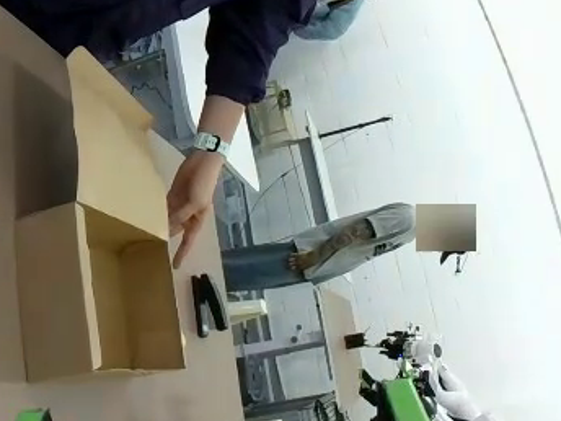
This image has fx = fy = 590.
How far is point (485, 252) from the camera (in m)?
3.971
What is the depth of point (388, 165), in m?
4.404
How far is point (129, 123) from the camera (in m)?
0.803
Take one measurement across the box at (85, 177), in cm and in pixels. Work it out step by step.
True span ≈ 40.4 cm
Endpoints: (73, 55), (105, 373)
Span in pixels = √((105 - 73)² + (373 - 55)²) = 320 px
